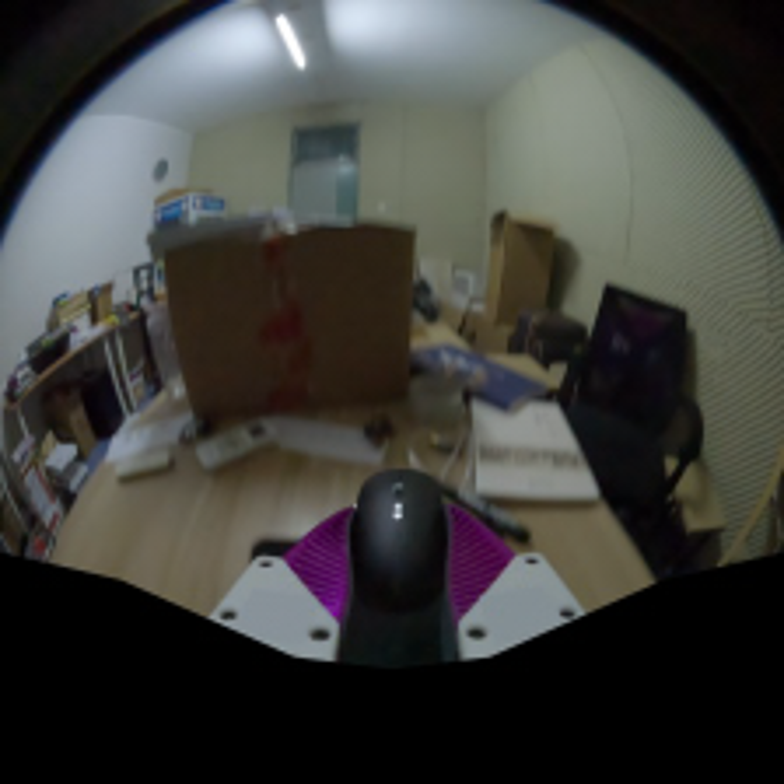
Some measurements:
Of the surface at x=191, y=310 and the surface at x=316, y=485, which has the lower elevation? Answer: The surface at x=316, y=485
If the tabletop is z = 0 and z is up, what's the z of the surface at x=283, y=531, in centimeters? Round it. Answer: 0 cm
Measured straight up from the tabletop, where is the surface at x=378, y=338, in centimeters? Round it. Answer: 12 cm
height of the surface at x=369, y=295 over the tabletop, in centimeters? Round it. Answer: 19 cm
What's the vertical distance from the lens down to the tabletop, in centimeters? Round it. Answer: 28 cm
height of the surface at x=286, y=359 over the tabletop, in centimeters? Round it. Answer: 10 cm
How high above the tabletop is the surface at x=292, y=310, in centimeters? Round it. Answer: 18 cm
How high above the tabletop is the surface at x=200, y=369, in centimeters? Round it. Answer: 10 cm
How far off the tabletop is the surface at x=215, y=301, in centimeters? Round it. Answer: 21 cm
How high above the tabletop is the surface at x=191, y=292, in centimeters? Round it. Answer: 23 cm
